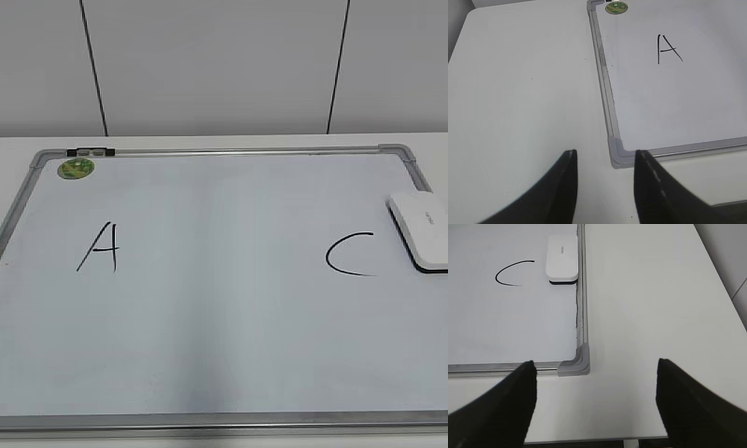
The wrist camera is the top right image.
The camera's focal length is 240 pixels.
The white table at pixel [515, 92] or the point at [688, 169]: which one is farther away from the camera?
The white table at pixel [515, 92] is further.
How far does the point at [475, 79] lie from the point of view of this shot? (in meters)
Roughly 0.489 meters from the viewpoint.
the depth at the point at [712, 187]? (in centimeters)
Roughly 33.5 centimeters from the viewpoint.
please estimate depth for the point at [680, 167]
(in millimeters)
354 millimeters from the camera.
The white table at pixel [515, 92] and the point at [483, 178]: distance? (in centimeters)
Around 16.9 centimeters, point to point.
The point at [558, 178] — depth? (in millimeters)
Maybe 90 millimeters.
